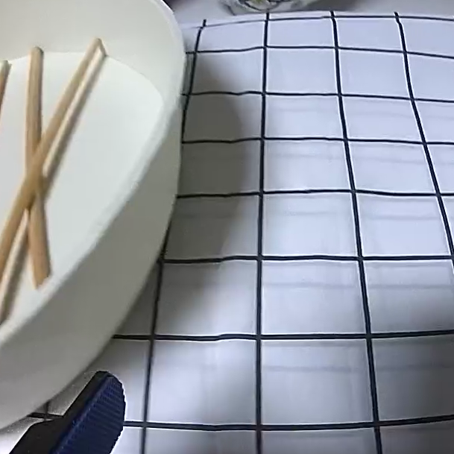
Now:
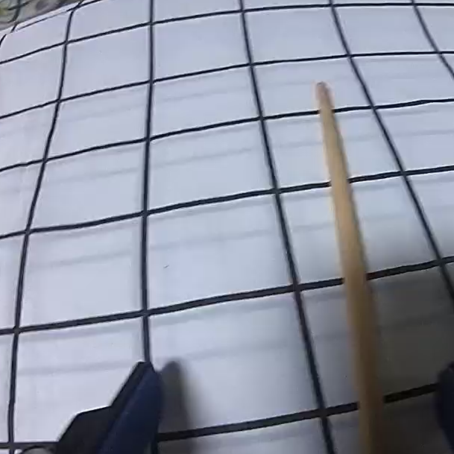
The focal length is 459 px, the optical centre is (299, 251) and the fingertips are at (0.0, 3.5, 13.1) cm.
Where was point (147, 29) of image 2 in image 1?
[403, 56]
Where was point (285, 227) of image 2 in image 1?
out of view
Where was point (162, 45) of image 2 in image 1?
[415, 72]
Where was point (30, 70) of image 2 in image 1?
[306, 61]
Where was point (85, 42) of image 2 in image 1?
[352, 52]
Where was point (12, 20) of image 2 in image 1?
[267, 9]
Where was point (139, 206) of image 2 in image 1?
[431, 189]
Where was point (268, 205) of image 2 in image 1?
out of view
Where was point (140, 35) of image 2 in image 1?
[397, 59]
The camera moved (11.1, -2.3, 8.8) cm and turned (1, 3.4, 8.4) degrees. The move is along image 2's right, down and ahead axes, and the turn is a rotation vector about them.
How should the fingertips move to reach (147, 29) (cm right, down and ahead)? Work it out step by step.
Same point in image 1: (403, 56)
Lens distortion: too large to triangulate
Estimated depth ≈ 20.6 cm
Right of the camera ≈ -7.7 cm
Down from the camera ≈ -11.4 cm
Offset = (right, down, depth) − fingertips = (-7.7, -11.4, 20.6) − (0.0, 3.5, 13.1) = (-7.7, -14.9, 7.5) cm
Is that point where the fingertips would close? no
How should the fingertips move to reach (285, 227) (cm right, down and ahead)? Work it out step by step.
Same point in image 1: out of view, so can't triangulate
Estimated depth ≈ 15.2 cm
Right of the camera = (x − centre x) × depth ÷ focal length = (285 − 299) × 15.2 ÷ 459 = -0.5 cm
Down from the camera = (y − centre y) × depth ÷ focal length = (227 − 251) × 15.2 ÷ 459 = -0.8 cm
Offset = (right, down, depth) − fingertips = (-0.5, -0.8, 15.2) − (0.0, 3.5, 13.1) = (-0.5, -4.3, 2.1) cm
Is that point where the fingertips would close? no
